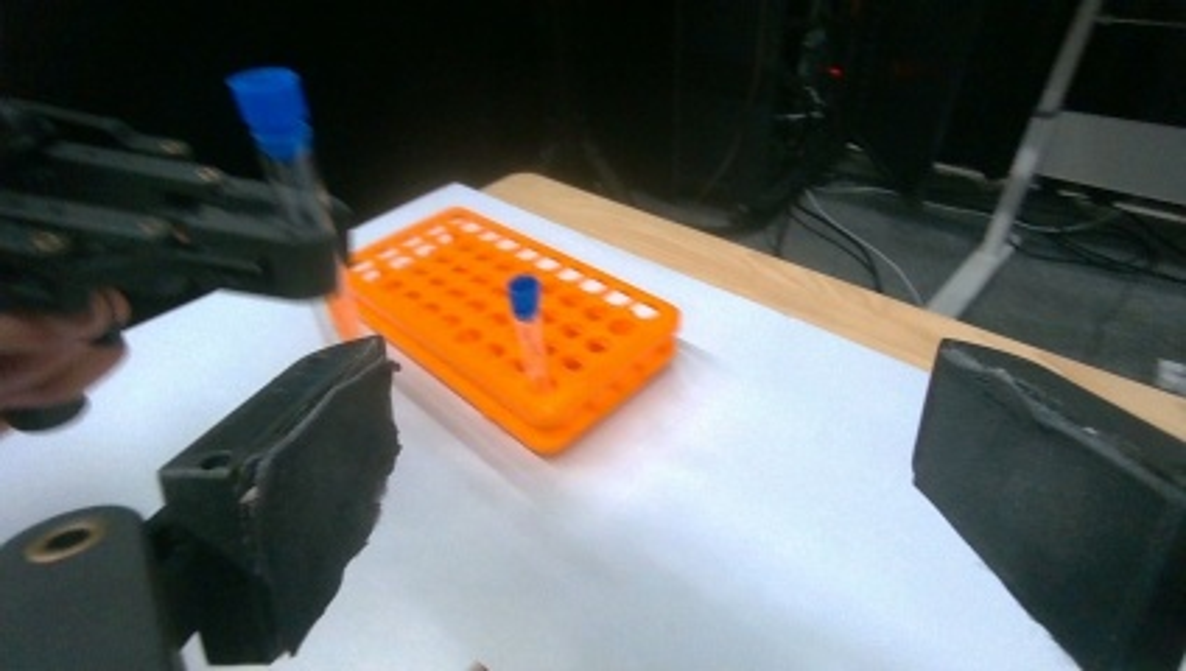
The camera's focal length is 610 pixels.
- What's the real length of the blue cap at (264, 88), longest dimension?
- Approx. 2.5cm
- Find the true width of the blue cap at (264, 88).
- Approx. 1.6cm
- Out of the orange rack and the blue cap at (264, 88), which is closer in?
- The blue cap
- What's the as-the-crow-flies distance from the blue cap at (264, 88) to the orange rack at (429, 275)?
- Approx. 28.6cm
